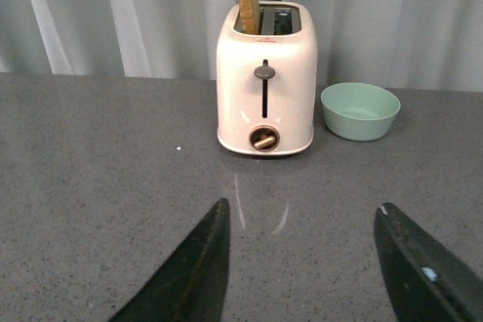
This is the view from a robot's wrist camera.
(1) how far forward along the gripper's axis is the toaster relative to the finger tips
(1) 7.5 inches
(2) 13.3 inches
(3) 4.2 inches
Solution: (2)
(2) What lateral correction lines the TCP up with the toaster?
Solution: 0.4 inches left.
